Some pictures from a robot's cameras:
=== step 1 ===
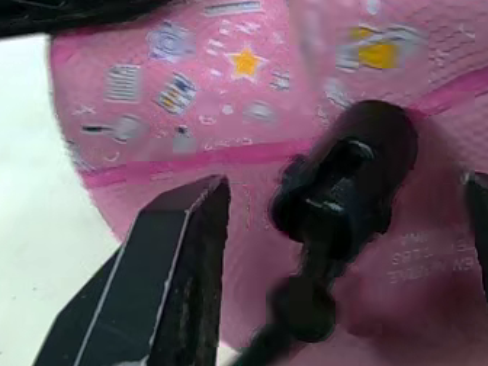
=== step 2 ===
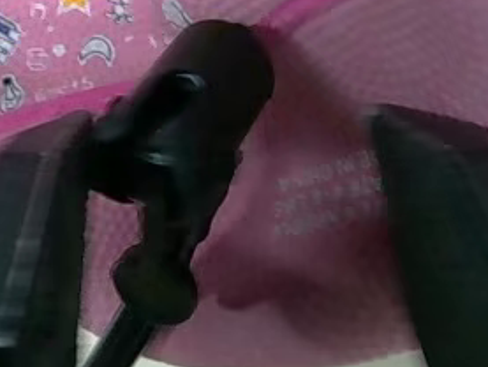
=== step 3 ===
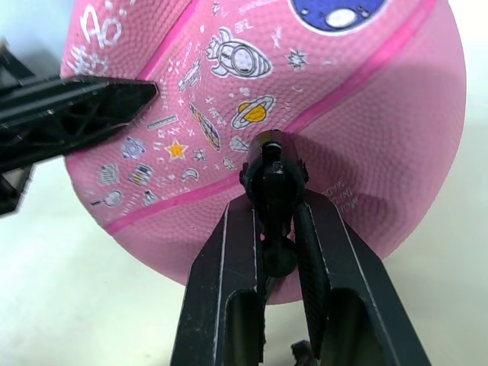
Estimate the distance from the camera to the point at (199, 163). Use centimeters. 12.5
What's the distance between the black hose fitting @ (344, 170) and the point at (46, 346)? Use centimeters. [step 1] 4.5
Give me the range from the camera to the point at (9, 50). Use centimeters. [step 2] 12.8
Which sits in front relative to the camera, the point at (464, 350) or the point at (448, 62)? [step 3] point at (448, 62)
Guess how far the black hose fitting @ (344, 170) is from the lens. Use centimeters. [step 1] 8.4
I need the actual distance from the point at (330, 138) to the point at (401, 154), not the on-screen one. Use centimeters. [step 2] 2.4
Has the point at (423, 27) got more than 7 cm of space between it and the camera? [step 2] Yep.
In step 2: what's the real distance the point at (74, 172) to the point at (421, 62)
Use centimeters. 4.8
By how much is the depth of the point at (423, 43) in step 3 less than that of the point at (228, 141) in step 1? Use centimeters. 5.3
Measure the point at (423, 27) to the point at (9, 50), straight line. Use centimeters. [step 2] 7.8
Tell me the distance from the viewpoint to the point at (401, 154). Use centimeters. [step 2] 8.8
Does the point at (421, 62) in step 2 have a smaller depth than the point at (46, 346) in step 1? Nope.
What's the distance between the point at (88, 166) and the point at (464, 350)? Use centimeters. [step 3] 17.6
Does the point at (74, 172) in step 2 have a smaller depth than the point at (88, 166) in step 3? Yep.
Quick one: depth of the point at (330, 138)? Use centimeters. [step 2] 11.0
